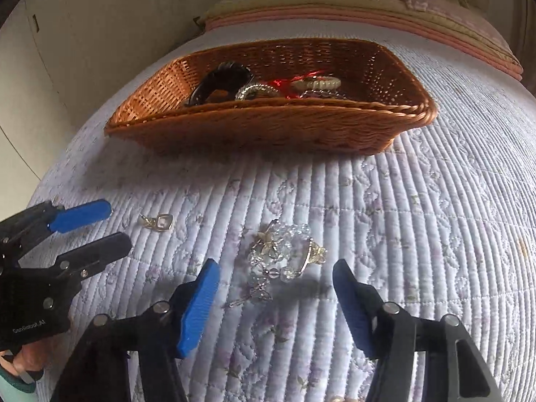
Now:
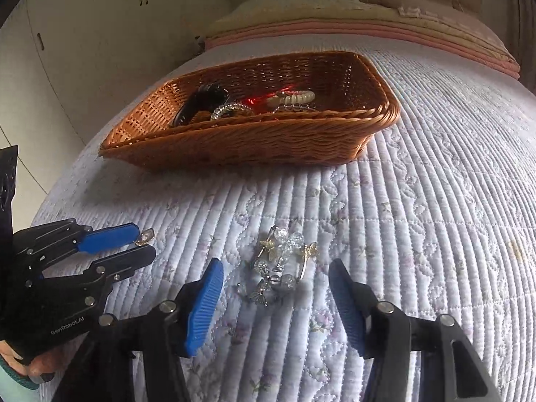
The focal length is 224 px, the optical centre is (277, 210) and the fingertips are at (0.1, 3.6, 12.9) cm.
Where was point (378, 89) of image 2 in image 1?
[412, 85]
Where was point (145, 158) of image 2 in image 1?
[156, 138]
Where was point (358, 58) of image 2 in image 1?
[382, 50]
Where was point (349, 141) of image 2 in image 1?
[387, 133]
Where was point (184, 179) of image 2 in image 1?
[201, 163]
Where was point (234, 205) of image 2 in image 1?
[264, 192]
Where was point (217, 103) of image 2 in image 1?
[240, 82]
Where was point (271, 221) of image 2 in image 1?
[305, 210]
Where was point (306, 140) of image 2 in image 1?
[347, 129]
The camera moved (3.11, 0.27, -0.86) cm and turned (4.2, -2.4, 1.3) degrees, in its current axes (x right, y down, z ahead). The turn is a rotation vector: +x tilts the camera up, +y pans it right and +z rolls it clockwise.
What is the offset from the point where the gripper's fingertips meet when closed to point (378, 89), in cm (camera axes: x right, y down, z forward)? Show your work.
Same point in image 1: (412, 85)
Lens distortion: too large to triangulate
Depth ≈ 13.9 cm
Right of the camera ≈ 7.6 cm
Down from the camera ≈ -9.2 cm
Offset = (right, down, depth) - fingertips = (7.6, -9.2, 13.9) - (0.1, 3.6, 12.9) = (7.5, -12.8, 1.0) cm
Between the fingers? no
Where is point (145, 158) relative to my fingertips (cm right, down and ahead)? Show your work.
Same point in image 1: (156, 138)
Lens distortion: too large to triangulate
Depth ≈ 18.6 cm
Right of the camera ≈ -13.0 cm
Down from the camera ≈ -5.1 cm
Offset = (right, down, depth) - fingertips = (-13.0, -5.1, 18.6) - (0.1, 3.6, 12.9) = (-13.1, -8.7, 5.7) cm
Between the fingers? no
